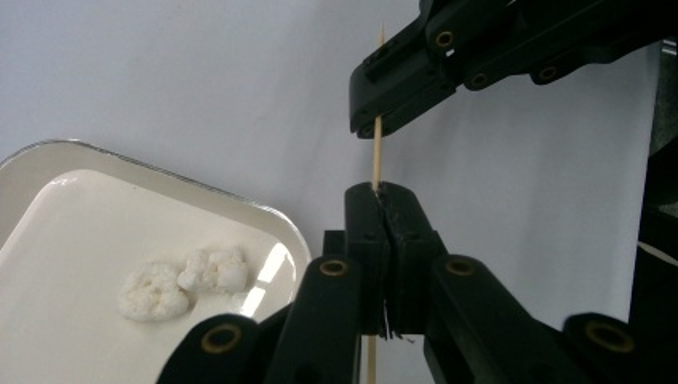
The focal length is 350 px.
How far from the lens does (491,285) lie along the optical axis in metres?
0.064

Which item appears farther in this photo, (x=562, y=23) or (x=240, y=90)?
(x=240, y=90)

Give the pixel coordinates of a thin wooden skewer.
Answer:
[378, 160]

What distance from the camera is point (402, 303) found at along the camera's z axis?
0.077 meters

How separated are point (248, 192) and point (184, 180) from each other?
30 millimetres

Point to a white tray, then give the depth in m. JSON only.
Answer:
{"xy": [240, 205], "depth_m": 0.150}

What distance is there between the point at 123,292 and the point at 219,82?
0.112 metres

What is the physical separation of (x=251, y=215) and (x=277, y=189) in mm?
21

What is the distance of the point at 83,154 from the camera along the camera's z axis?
0.520 feet

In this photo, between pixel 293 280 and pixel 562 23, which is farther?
pixel 293 280

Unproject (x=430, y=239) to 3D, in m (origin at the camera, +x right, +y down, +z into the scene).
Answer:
(0.020, 0.010, 0.077)

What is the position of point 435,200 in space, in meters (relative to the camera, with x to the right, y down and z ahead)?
(0.046, 0.004, 0.165)

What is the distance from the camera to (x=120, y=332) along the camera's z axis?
0.148 metres

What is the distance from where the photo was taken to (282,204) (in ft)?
0.545

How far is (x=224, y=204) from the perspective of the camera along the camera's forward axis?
153mm

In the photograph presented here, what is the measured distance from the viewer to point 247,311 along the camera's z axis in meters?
0.150

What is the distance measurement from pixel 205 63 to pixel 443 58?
133mm

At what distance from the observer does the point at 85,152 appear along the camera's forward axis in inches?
6.20

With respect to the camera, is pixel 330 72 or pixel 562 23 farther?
pixel 330 72
